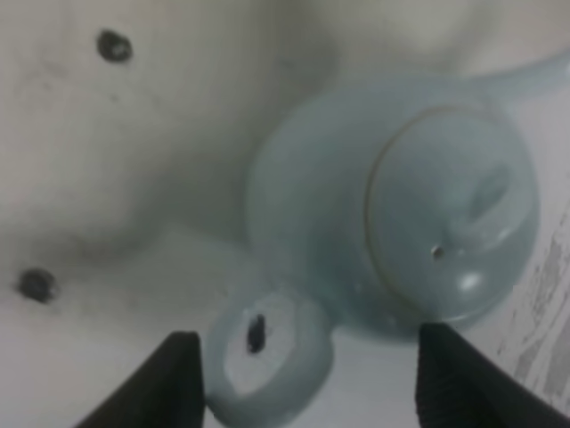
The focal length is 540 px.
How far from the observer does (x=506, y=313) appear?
9.00 inches

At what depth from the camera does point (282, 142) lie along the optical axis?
18.1 cm

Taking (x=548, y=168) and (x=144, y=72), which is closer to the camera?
(x=144, y=72)

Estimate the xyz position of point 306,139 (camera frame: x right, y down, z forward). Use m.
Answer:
(0.006, -0.026, 0.185)

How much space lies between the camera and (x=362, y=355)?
0.201 meters

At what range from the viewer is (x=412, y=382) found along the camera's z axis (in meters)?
0.211

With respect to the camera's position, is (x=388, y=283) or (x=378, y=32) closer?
(x=388, y=283)

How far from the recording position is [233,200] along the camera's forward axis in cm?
17.6

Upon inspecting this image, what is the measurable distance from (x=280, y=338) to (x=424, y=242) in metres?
0.077

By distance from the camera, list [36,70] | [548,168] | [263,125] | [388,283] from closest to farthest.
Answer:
[388,283] → [36,70] → [263,125] → [548,168]

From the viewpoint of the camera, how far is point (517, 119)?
223 mm

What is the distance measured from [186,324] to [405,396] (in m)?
0.093

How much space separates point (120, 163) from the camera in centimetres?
16.1

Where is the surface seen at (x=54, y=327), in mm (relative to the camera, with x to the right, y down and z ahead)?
(-67, 32, 157)

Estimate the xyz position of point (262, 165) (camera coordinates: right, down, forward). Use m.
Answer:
(-0.008, -0.016, 0.179)

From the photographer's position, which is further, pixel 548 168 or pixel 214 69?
pixel 548 168

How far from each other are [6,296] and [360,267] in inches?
3.84

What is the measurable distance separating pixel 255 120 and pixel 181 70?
2.8cm

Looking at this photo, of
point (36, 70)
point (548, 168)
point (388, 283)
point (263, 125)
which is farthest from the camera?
point (548, 168)

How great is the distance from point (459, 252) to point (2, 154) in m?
0.122

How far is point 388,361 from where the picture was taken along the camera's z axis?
206mm

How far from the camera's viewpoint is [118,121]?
6.33 inches

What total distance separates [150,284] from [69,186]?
0.123ft
